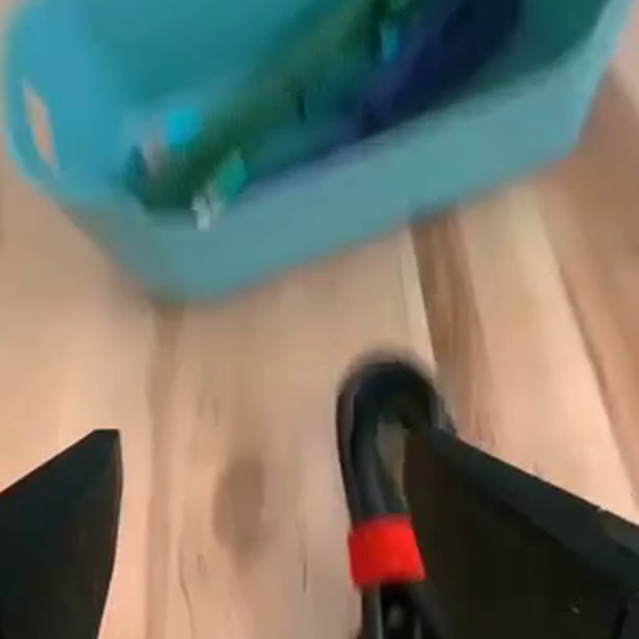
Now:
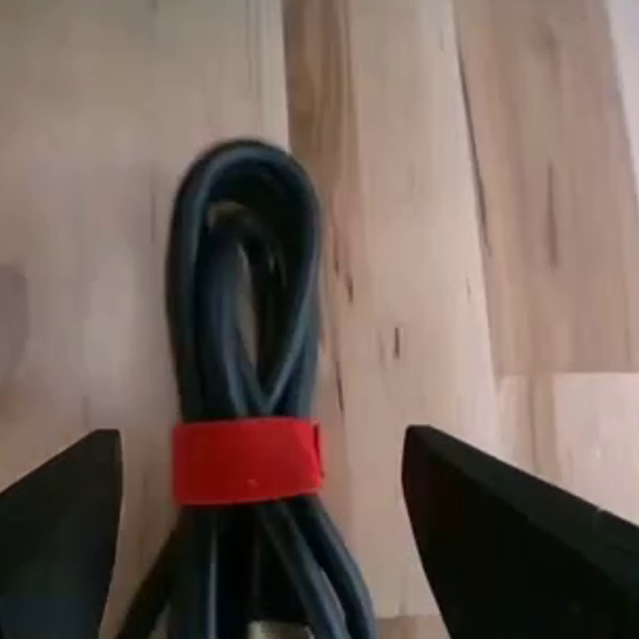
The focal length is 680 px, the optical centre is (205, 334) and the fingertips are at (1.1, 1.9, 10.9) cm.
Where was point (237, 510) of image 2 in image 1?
[398, 596]
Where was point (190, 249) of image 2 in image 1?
[348, 423]
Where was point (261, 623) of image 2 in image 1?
out of view
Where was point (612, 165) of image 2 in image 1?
out of view
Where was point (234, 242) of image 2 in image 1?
[380, 416]
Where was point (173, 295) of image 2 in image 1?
[342, 455]
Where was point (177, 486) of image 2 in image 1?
[352, 579]
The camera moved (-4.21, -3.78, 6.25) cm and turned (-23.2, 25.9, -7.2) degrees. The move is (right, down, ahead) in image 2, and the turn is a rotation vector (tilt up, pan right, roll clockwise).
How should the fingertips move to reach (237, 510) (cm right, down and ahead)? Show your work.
Match in image 1: (398, 596)
Lens distortion: small
Corrected for the turn = (398, 596) rotated by (23.2, -25.9, 7.2) degrees = (64, 305)
Shift in y = 305 − 510 = -205 px
Pixels from centre = 305 − 334 = -29 px
Depth = (focal length × move down − pixels from centre × move ahead) ÷ shift = (680 × (-3.78) − (-29) × 6.25) ÷ (-205) = (-2570.4 − (-181.25)) ÷ (-205) = -2389.15 ÷ (-205) = 11.7 cm
Right of the camera = (x − centre x) × depth ÷ focal length = (237 − 205) × 11.7 ÷ 680 = 0.6 cm
Down from the camera = (y − centre y) × depth ÷ focal length = (510 − 334) × 11.7 ÷ 680 = 3.0 cm
Offset = (right, down, depth) − fingertips = (0.6, 3.0, 11.7) − (1.1, 1.9, 10.9) = (-0.5, 1.1, 0.8) cm
Between the fingers? maybe
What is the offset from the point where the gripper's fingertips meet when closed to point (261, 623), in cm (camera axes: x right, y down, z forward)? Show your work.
Match in image 1: out of view, so can't triangulate
Estimated depth ≈ 11.5 cm
Right of the camera = (x − centre x) × depth ÷ focal length = (261 − 205) × 11.5 ÷ 680 = 0.9 cm
Down from the camera = (y − centre y) × depth ÷ focal length = (623 − 334) × 11.5 ÷ 680 = 4.9 cm
Offset = (right, down, depth) − fingertips = (0.9, 4.9, 11.5) − (1.1, 1.9, 10.9) = (-0.2, 3.0, 0.6) cm
Between the fingers? no
